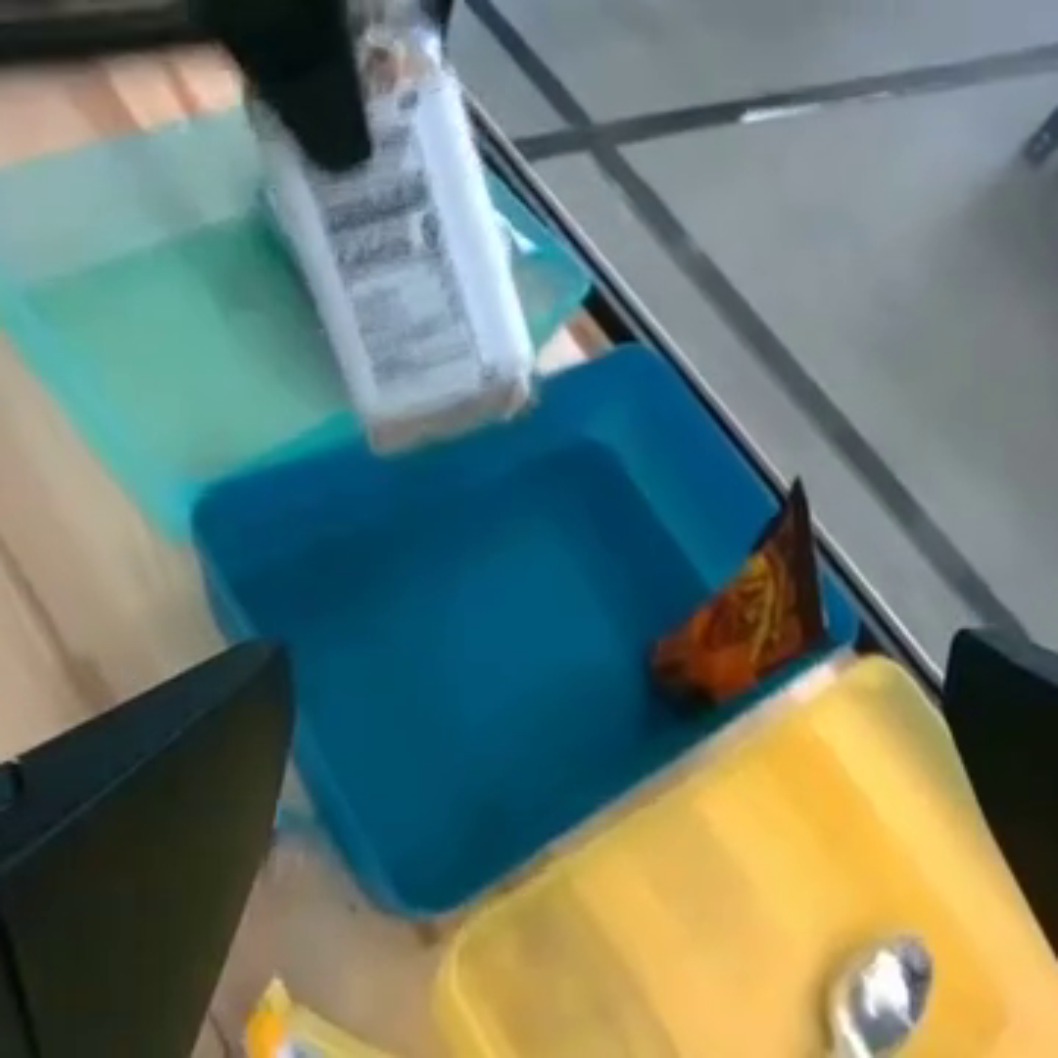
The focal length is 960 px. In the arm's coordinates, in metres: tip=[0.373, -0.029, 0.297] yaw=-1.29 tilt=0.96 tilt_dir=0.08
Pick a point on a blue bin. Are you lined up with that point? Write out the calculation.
Blue bin: at (471, 662)
Going straight down, the gripper lands at: (359, 1006)
Gap right in the image ≈ 0.036 m
Gap up in the image ≈ 0.148 m
Image right, in the arm's axes = (cos(yaw), sin(yaw)) = (cos(-1.29), sin(-1.29)) = (0.277, -0.961)
Image up, in the arm's axes = (-sin(yaw), cos(yaw)) = (0.961, 0.277)
Move = gap right × image right + gap up × image up = 0.036 × (0.277, -0.961) + 0.148 × (0.961, 0.277) = (0.152, 0.006) m
Target = tip + move = (0.373, -0.029) + (0.152, 0.006) = (0.525, -0.023) m
Length of the move = √(0.152² + 0.006²) = 0.152 m
Lined up (within 0.02 m)? 0.152 ≥ 0.02, so no
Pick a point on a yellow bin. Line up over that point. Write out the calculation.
Yellow bin: at (736, 883)
Going straight down, the gripper lands at: (359, 1006)
Gap right in the image ≈ 0.166 m
Gap up in the image ≈ 0.057 m
Image right, in the arm's axes = (cos(yaw), sin(yaw)) = (cos(-1.29), sin(-1.29)) = (0.277, -0.961)
Image up, in the arm's axes = (-sin(yaw), cos(yaw)) = (0.961, 0.277)
Move = gap right × image right + gap up × image up = 0.166 × (0.277, -0.961) + 0.057 × (0.961, 0.277) = (0.101, -0.144) m
Target = tip + move = (0.373, -0.029) + (0.101, -0.144) = (0.474, -0.173) m
Length of the move = √(0.101² + (-0.144)²) = 0.176 m
Lined up before the move (within 0.02 m)? 0.176 ≥ 0.02, so no
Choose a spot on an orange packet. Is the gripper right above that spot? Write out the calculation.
Orange packet: at (745, 624)
Going straight down, the gripper lands at: (359, 1006)
Gap right in the image ≈ 0.144 m
Gap up in the image ≈ 0.148 m
Image right, in the arm's axes = (cos(yaw), sin(yaw)) = (cos(-1.29), sin(-1.29)) = (0.277, -0.961)
Image up, in the arm's axes = (-sin(yaw), cos(yaw)) = (0.961, 0.277)
Move = gap right × image right + gap up × image up = 0.144 × (0.277, -0.961) + 0.148 × (0.961, 0.277) = (0.182, -0.097) m
Target = tip + move = (0.373, -0.029) + (0.182, -0.097) = (0.555, -0.126) m
Length of the move = √(0.182² + (-0.097)²) = 0.206 m
Lined up (within 0.02 m)? 0.206 ≥ 0.02, so no
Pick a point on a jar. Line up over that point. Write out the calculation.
Jar: at (398, 248)
Going straight down, the gripper lands at: (359, 1006)
Gap right in the image ≈ -0.032 m, ignoring height (the point only appears right of the landing spot because of the viewpoint)
Gap up in the image ≈ 0.114 m
Image right, in the arm's axes = (cos(yaw), sin(yaw)) = (cos(-1.29), sin(-1.29)) = (0.277, -0.961)
Image up, in the arm's axes = (-sin(yaw), cos(yaw)) = (0.961, 0.277)
Move = gap right × image right + gap up × image up = -0.032 × (0.277, -0.961) + 0.114 × (0.961, 0.277) = (0.101, 0.062) m
Target = tip + move = (0.373, -0.029) + (0.101, 0.062) = (0.474, 0.033) m
Length of the move = √(0.101² + 0.062²) = 0.119 m
Lined up before the move (within 0.02 m)? 0.119 ≥ 0.02, so no
